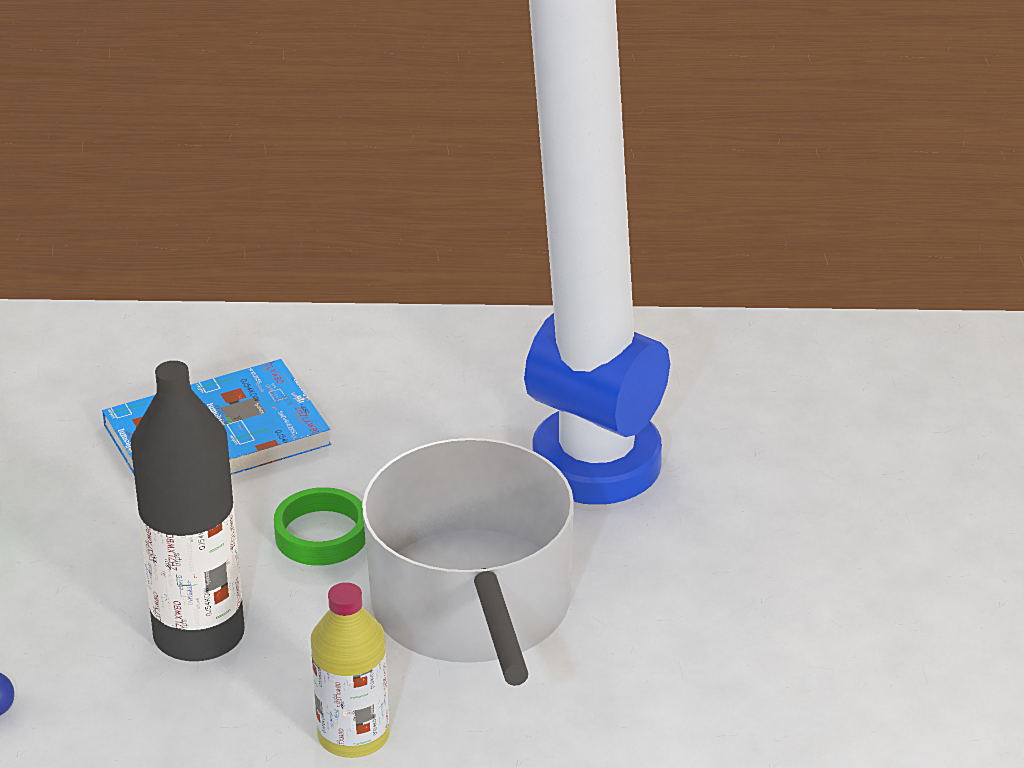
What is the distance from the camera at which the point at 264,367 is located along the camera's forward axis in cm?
311.1

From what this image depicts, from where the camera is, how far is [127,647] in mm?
2792

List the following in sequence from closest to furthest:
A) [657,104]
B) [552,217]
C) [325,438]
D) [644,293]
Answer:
[552,217] → [325,438] → [644,293] → [657,104]

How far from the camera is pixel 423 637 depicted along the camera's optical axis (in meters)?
2.763

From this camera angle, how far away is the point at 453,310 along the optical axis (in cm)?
322.5

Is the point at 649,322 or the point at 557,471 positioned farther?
the point at 649,322

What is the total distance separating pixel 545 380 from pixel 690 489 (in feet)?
0.639

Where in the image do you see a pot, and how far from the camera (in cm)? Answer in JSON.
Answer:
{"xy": [470, 529], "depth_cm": 291.9}

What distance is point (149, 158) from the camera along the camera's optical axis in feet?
15.961

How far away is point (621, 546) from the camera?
2901 mm

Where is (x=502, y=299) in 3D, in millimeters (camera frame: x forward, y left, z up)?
(4529, 15, 130)

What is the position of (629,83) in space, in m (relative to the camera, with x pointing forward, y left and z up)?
(5.035, -0.202, 0.516)

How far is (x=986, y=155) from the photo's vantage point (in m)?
4.839

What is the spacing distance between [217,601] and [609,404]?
0.434 m

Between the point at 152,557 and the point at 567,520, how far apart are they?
388 millimetres

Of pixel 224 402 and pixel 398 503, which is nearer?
pixel 398 503

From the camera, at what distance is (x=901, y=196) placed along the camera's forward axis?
474.4 centimetres

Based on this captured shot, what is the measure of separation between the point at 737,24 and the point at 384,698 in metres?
2.748
